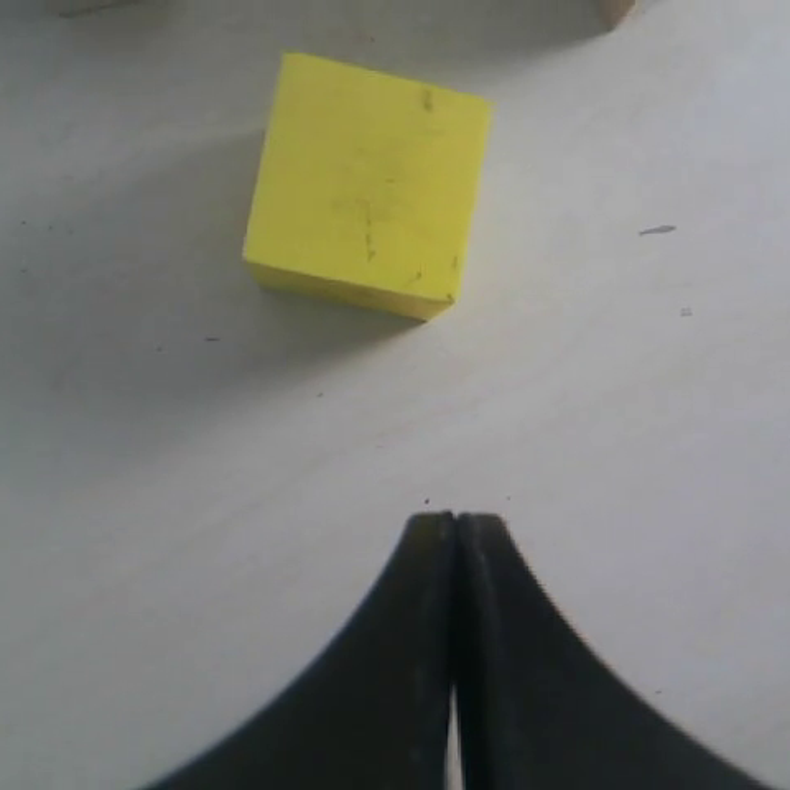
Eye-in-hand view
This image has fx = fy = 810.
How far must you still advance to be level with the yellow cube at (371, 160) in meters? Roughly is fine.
0.13 metres from the fingertips.
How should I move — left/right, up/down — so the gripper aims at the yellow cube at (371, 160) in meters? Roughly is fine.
That's 0.03 metres to the left and 0.04 metres up.
